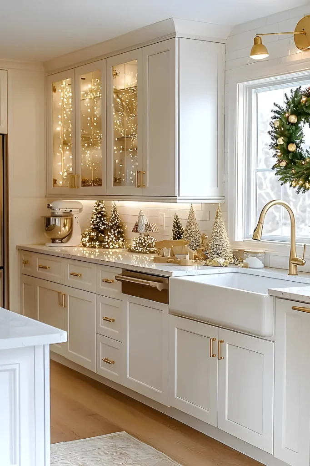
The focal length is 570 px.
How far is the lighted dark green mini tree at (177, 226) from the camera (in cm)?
420.3
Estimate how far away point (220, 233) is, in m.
3.75
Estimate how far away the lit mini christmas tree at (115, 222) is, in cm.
483.6
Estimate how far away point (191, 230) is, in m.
4.06
